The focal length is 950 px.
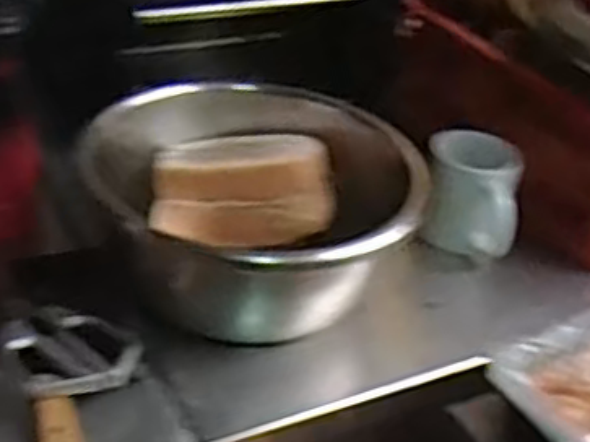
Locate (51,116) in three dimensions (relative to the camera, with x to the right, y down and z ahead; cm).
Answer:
(-24.4, -10.5, 93.8)

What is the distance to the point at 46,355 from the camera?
71.4 centimetres

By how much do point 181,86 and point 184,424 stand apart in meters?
0.29

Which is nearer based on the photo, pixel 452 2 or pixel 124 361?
pixel 124 361

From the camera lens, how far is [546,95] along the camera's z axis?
89.8cm

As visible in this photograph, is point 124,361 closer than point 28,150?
Yes

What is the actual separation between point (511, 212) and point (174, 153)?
308 millimetres

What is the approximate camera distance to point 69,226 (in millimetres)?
889

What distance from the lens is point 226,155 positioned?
0.86 m

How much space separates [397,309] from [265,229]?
0.17 meters

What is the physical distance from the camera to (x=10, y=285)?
779mm

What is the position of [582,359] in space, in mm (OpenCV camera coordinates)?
(232, 112, 783)

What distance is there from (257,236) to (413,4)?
0.38 metres

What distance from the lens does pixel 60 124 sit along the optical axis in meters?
0.95

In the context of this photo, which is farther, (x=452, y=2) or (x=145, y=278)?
(x=452, y=2)

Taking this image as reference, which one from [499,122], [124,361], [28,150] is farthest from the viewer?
[499,122]

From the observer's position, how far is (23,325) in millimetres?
742

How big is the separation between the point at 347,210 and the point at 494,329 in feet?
0.57

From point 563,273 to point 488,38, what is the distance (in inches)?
9.56

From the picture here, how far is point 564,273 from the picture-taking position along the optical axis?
36.76 inches

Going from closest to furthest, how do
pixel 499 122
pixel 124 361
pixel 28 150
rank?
pixel 124 361
pixel 28 150
pixel 499 122

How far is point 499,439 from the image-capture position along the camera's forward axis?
0.74 m

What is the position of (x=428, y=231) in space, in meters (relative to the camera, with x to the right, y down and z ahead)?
(0.126, 0.010, 0.913)
